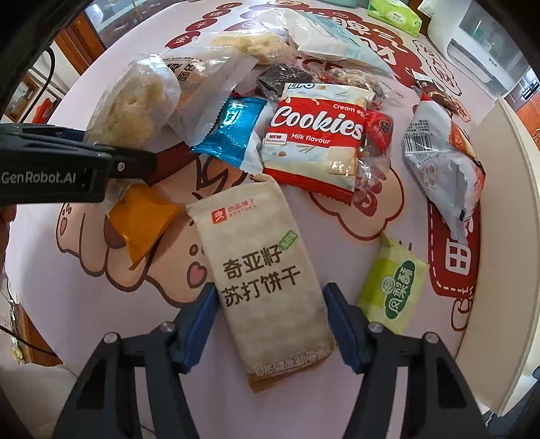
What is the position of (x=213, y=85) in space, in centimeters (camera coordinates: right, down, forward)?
(-4.1, -10.4, 11.5)

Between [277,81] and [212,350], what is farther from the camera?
[277,81]

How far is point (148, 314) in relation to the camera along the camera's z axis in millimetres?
110

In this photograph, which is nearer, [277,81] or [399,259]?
[399,259]

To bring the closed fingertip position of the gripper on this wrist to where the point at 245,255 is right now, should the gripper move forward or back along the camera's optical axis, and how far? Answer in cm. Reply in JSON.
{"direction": "back", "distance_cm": 2.6}

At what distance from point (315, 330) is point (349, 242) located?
5.6 cm

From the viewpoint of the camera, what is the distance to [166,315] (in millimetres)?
110

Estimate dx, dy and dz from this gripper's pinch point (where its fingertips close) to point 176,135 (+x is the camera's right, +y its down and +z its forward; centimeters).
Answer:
(-7.4, -11.2, 0.6)

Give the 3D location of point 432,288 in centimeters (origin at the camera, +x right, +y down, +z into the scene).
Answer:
(11.8, 4.1, 11.2)

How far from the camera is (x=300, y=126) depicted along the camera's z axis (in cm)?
10.1

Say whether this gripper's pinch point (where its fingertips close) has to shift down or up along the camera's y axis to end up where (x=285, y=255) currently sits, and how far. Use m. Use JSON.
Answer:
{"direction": "up", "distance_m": 0.025}

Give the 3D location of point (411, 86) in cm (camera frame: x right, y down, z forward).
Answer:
(16.8, -17.3, 15.5)

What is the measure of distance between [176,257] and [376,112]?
5.99 inches

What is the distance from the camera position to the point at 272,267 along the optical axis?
10.2cm

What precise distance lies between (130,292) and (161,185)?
0.08m

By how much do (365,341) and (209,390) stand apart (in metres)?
0.10

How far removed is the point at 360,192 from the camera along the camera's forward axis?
126 mm

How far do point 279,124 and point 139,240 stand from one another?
106 millimetres

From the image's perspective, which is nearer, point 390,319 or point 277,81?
point 390,319

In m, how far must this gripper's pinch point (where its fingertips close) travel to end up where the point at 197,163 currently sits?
0.10

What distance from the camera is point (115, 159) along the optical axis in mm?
83

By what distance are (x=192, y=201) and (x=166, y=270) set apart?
47mm

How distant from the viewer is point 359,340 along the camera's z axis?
68 mm

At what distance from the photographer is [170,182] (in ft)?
0.42

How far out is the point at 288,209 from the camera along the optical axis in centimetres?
11.0
